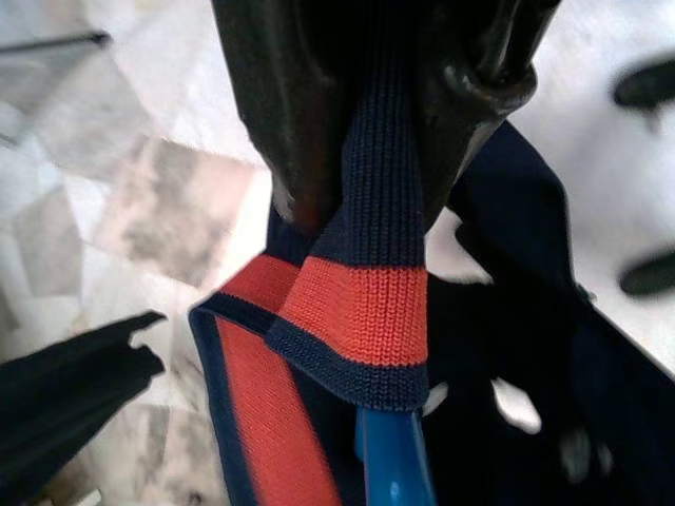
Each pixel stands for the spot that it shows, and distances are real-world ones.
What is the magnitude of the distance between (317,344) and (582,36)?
29.67 inches

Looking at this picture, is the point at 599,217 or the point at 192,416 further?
the point at 192,416

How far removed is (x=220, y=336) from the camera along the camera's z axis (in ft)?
0.350

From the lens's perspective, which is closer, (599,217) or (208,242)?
(599,217)

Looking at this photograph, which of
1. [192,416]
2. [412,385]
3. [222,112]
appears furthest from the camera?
[192,416]

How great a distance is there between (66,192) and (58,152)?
0.099 metres

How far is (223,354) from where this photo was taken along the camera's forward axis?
107 millimetres

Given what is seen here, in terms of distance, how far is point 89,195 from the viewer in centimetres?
103.9

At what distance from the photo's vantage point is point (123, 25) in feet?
2.980

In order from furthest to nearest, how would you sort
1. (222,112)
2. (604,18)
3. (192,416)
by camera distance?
1. (192,416)
2. (222,112)
3. (604,18)

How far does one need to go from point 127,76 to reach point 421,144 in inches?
41.89

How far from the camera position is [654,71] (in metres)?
0.573

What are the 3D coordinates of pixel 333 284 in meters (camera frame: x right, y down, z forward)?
(0.000, 0.004, 0.066)

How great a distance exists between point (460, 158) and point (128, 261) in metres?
1.104

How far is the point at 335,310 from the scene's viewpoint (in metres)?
0.065

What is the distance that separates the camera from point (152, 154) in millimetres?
947

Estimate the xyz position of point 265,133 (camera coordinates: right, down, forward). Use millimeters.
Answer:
(-11, -20, 66)

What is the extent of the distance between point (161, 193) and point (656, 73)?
92.3 cm

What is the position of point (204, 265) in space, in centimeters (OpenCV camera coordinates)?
(-29.8, 0.8, 95.3)

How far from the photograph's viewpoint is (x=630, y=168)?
63.2 cm

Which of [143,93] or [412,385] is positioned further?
[143,93]

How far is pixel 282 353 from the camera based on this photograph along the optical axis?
0.248 feet

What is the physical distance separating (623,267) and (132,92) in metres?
1.021
